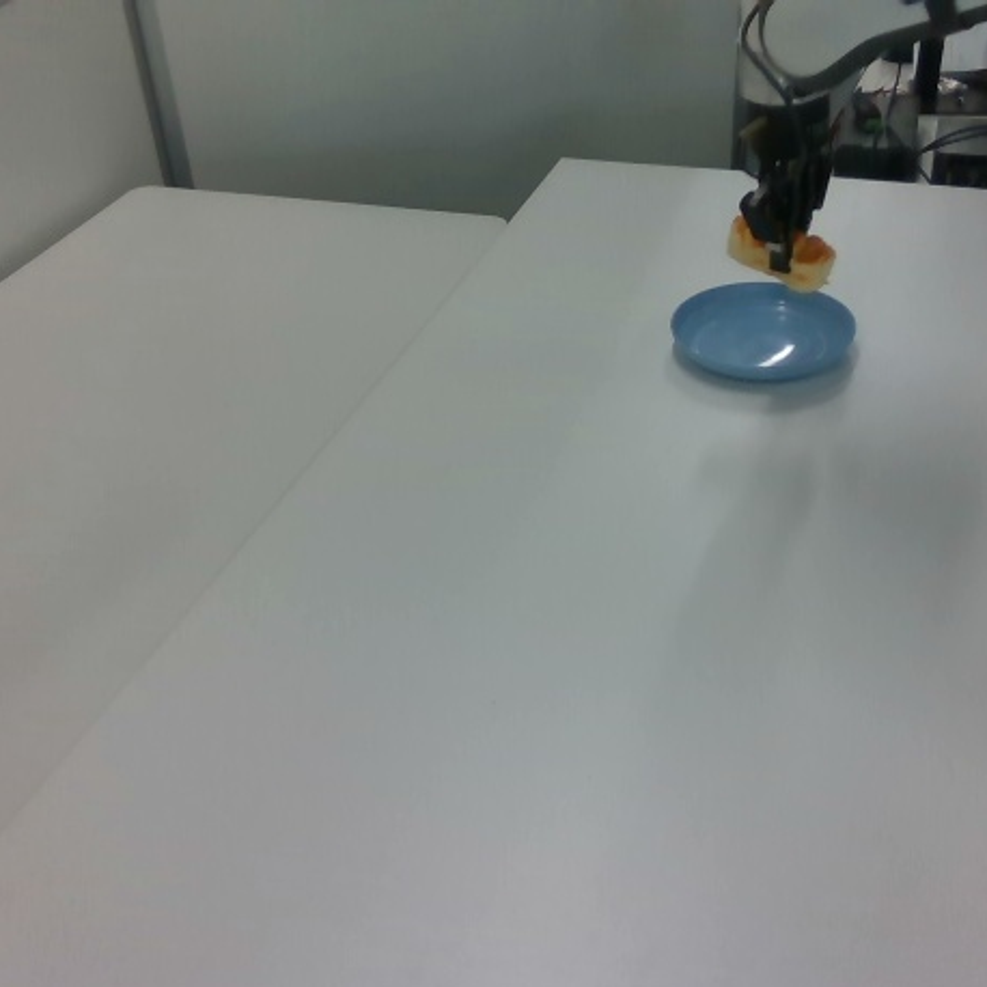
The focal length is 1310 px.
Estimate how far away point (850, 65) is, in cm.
104.0
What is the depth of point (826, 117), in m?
1.226
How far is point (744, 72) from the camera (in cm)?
120.5
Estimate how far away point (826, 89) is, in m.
1.071
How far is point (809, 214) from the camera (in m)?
1.312
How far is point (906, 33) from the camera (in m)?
0.997
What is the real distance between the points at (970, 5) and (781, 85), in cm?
24.1
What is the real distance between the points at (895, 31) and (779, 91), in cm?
19.3
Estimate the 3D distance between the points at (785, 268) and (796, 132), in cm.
15.3
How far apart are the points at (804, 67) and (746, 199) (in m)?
0.209
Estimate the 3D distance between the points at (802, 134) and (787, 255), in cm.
13.5
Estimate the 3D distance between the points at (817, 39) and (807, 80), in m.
0.039
